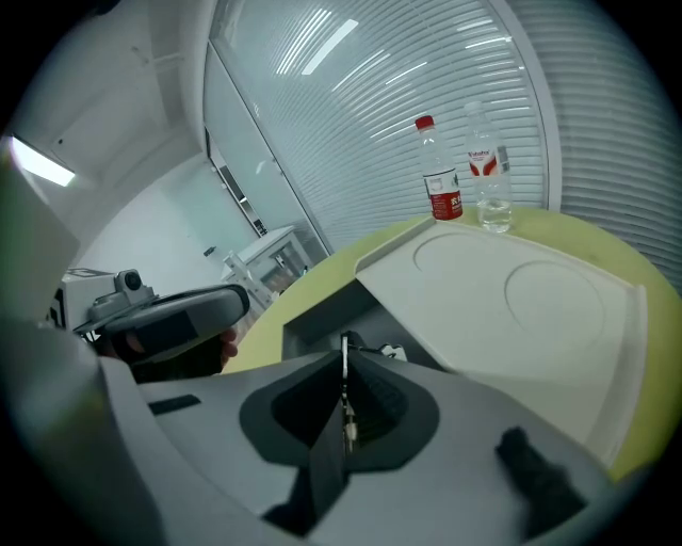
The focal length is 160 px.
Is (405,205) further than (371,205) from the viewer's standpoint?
No

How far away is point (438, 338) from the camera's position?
91 millimetres

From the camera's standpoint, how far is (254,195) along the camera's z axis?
4.682 feet

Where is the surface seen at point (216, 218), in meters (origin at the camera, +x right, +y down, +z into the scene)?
(-2.024, -0.868, 2.136)

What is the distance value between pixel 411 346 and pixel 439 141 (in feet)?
1.064

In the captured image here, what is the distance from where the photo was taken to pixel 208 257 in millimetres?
2143

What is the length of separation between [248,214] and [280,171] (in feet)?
6.721

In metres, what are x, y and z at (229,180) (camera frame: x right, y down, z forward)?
(-1.875, -1.517, 2.140)

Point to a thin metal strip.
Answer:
(344, 344)

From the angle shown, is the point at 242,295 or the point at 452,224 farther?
the point at 452,224

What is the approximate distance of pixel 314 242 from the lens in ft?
3.893

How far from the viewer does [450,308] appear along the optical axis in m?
0.103

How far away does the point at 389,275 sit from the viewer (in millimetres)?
165

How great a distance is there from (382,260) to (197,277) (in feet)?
9.935

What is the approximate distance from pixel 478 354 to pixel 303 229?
4.056ft

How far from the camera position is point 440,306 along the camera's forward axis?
0.108 metres

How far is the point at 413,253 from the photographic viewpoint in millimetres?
173

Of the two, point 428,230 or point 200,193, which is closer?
point 428,230
